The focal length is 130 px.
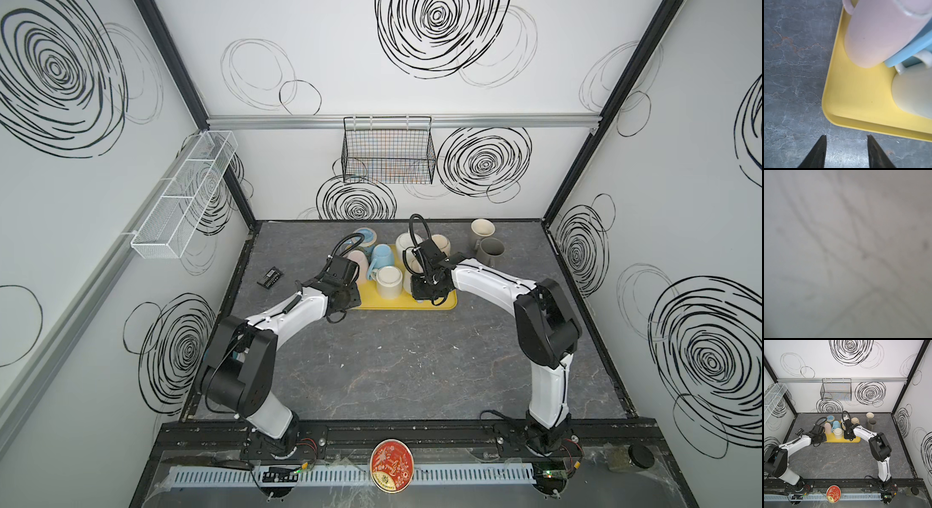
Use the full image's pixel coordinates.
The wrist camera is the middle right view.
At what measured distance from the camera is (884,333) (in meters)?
0.068

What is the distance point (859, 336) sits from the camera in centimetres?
7.5

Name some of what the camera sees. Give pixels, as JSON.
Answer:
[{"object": "white mug", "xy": [875, 235]}]

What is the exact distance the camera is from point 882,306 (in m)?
0.057

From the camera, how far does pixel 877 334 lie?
0.074 m

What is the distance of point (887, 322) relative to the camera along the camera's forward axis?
71mm
